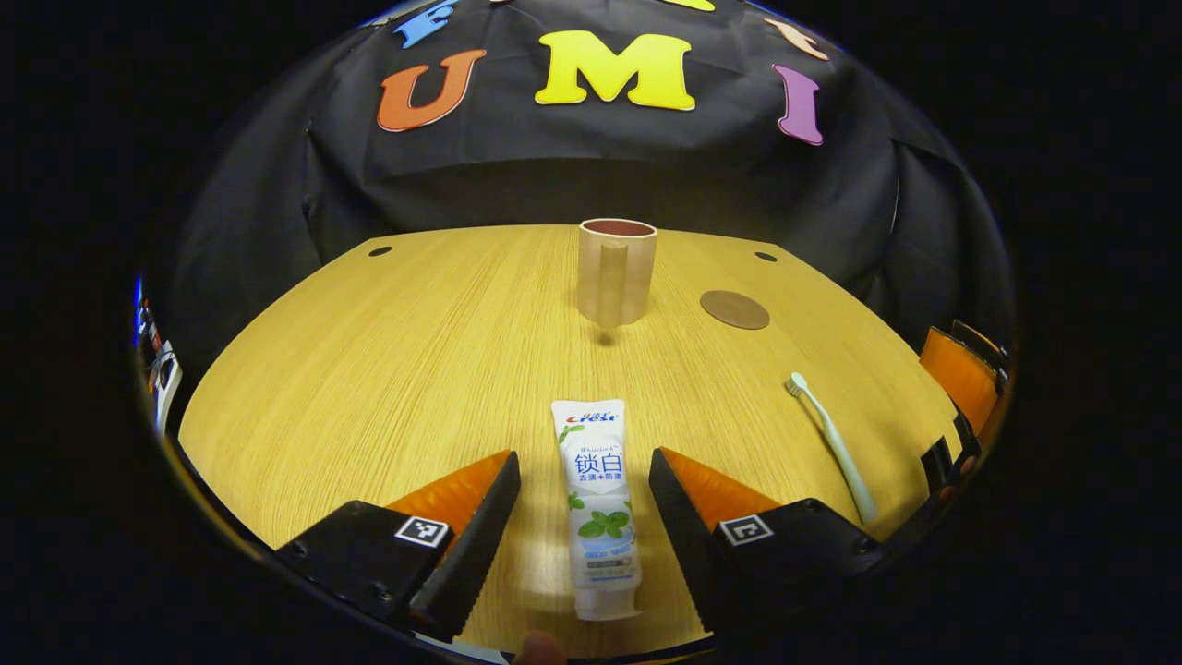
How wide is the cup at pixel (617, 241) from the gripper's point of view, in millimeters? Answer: Around 68 millimeters, I'd say.
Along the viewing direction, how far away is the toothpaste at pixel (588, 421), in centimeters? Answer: 18 centimeters, roughly.
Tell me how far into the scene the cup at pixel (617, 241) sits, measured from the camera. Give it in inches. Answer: That's 9 inches.
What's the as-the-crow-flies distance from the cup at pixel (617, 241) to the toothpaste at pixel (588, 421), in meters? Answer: Around 0.16 meters.
